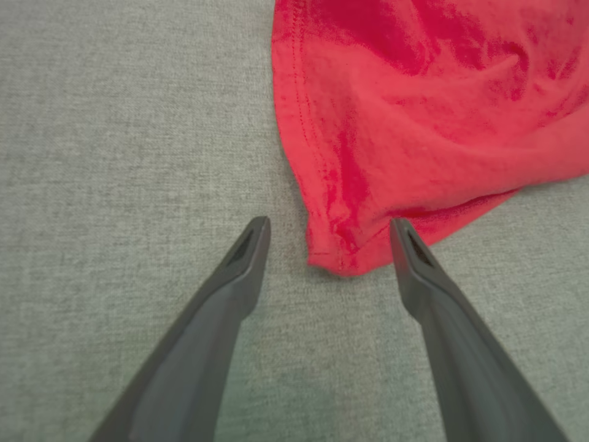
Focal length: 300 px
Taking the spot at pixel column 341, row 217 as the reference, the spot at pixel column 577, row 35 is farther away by 2.2 inches.
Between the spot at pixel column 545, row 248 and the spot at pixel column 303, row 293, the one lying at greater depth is the spot at pixel column 545, row 248.
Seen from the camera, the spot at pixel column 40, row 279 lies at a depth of 4.0 inches.
